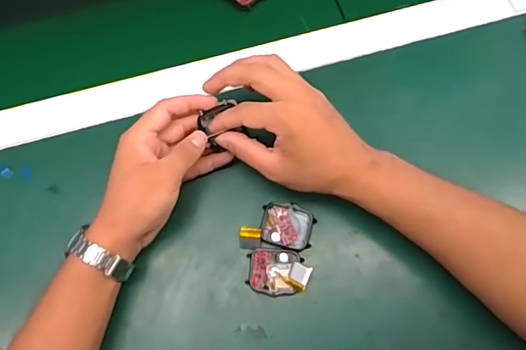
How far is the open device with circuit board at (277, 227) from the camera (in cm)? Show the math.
Endpoints: (241, 226), (312, 229)
True size ~ 6.3 cm
Apparent size = sqrt((312 - 241)**2 + (229 - 226)**2) = 71 px
Focal length ~ 480 px
Distance = focal length * true size / apparent size = 480 * 6.3 / 71 = 42.6 cm
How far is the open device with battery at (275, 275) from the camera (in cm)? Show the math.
Endpoints: (248, 272), (312, 272)
True size ~ 5.5 cm
Apparent size = 312 - 248 = 64 px
Distance = focal length * true size / apparent size = 480 * 5.5 / 64 = 41.2 cm
